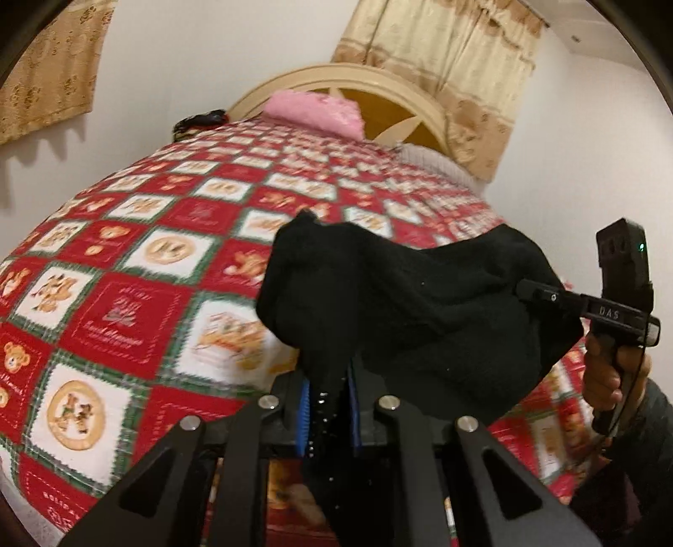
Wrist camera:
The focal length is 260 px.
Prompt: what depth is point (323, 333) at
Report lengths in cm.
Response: Maybe 9.8cm.

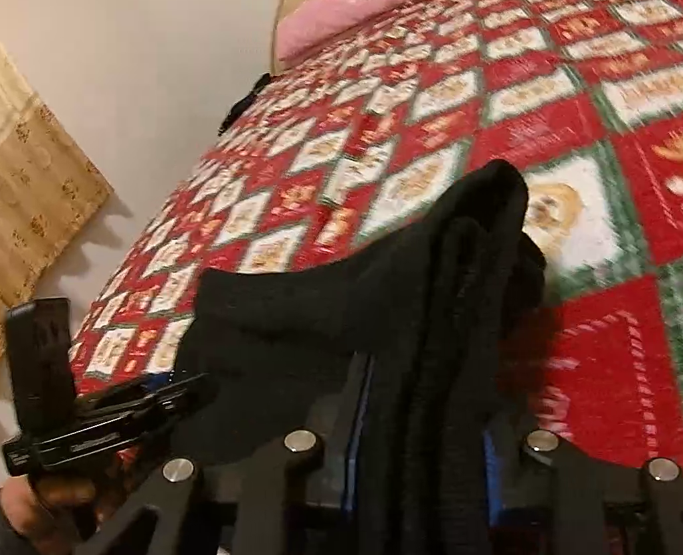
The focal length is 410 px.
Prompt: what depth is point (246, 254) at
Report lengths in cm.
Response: Maybe 42.4cm.

